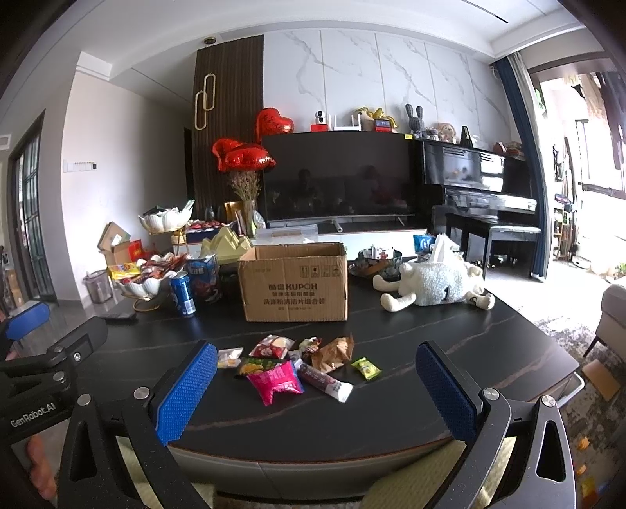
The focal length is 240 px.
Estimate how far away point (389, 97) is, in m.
1.668
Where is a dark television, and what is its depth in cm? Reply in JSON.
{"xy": [333, 174], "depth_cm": 179.0}
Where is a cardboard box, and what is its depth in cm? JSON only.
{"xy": [292, 281], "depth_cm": 50.1}
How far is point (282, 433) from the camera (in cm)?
26.7
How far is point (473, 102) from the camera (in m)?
1.639
